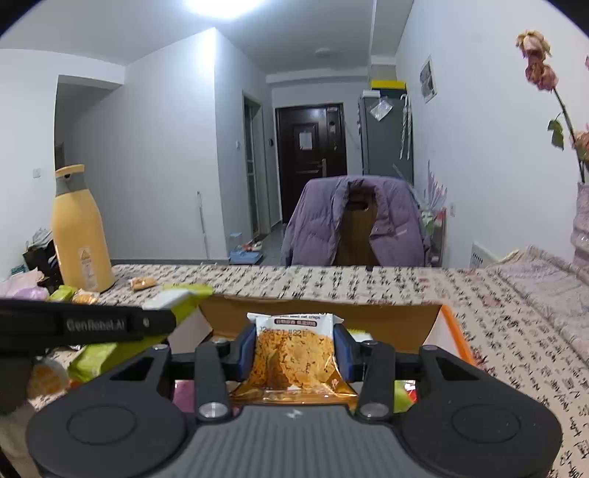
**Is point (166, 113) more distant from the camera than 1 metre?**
yes

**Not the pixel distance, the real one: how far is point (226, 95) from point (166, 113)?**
about 0.70 metres

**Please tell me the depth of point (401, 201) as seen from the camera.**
about 1.03 metres

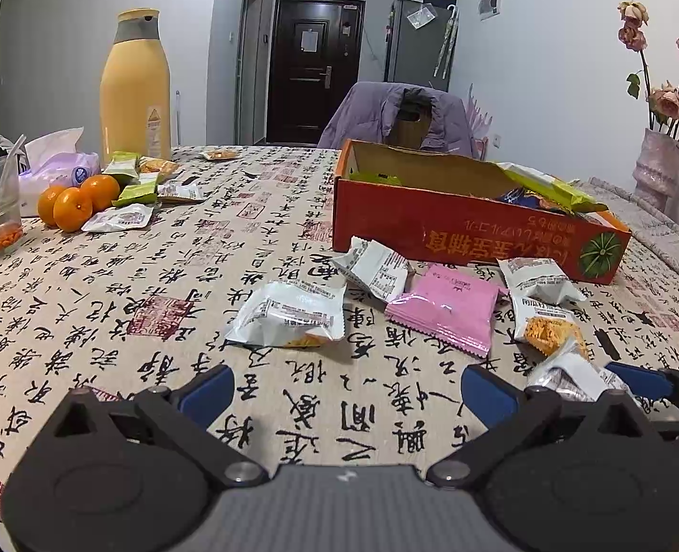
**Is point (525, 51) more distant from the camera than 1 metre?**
yes

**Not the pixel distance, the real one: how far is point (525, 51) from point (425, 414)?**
about 2.00 metres

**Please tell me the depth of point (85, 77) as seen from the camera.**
about 2.14 metres

